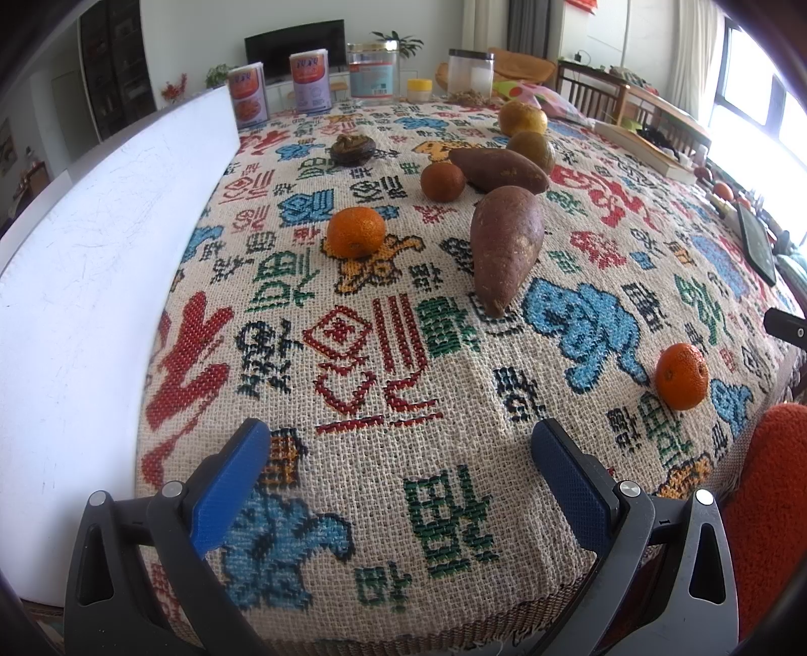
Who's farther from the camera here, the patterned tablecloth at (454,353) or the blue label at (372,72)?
The blue label

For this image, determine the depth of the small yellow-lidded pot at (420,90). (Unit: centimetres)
43.4 cm

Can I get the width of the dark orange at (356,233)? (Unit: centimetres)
3.3 cm

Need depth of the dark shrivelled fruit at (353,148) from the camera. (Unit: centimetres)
24.1 cm

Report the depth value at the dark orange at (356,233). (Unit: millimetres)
159 mm

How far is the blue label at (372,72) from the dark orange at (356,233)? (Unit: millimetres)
447 mm

